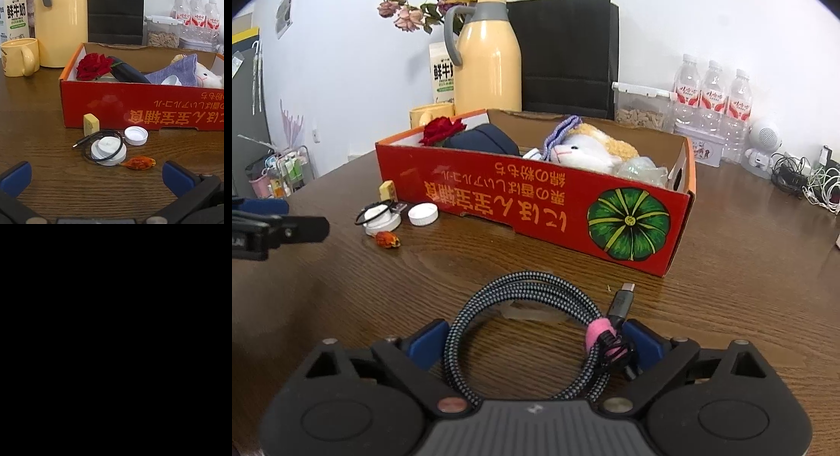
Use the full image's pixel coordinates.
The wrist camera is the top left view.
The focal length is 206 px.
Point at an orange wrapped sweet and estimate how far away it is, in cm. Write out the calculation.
Pixel: (140, 163)
Edges: (121, 163), (156, 163)
Size in pixels = 156 − 121 = 35 px
Real size ≈ 3.8 cm
Distance = focal length × real size ÷ size in pixels = 206 × 3.8 ÷ 35 = 22.4 cm
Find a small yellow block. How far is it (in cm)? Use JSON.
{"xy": [91, 124], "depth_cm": 24.3}
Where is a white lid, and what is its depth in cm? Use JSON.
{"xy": [136, 136], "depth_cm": 25.4}
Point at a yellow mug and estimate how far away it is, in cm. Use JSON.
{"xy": [19, 56], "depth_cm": 43.0}
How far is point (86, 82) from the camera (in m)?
0.243
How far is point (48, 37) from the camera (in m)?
0.464
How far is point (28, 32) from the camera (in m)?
0.560
